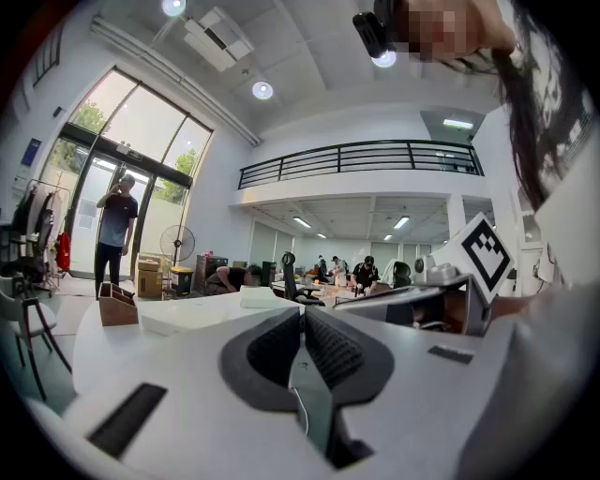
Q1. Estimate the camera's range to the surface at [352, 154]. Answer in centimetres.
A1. 266 centimetres, roughly.

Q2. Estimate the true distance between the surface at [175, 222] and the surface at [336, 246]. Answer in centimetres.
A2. They're about 579 centimetres apart.

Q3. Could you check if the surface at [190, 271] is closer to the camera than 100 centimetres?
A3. no

